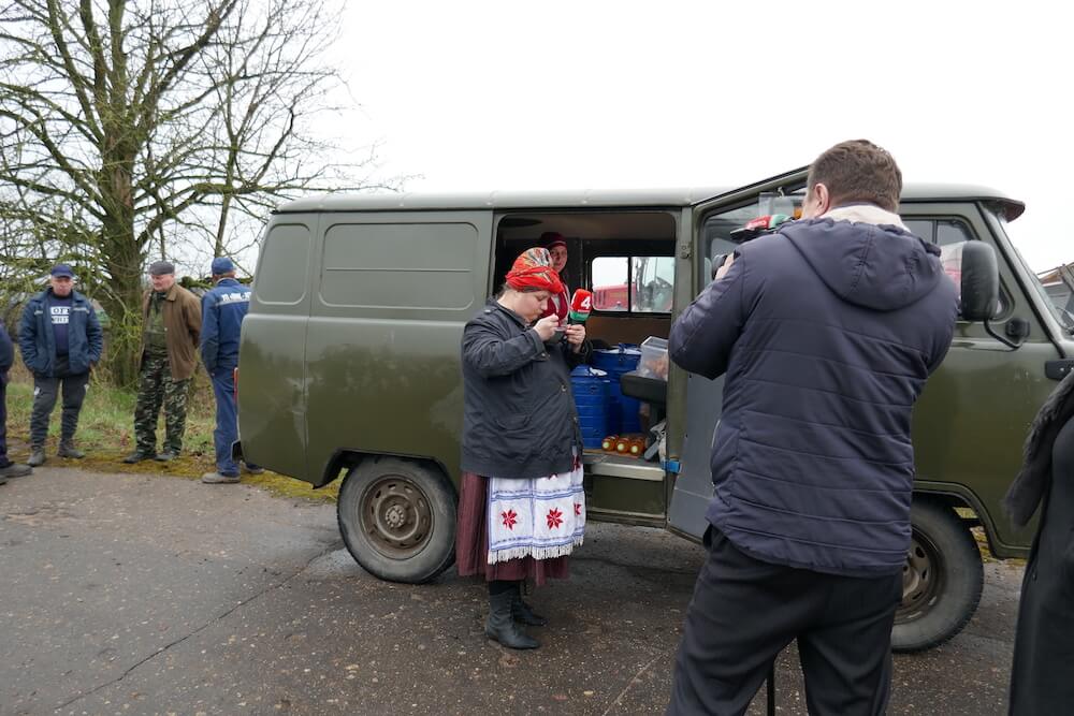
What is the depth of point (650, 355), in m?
4.195
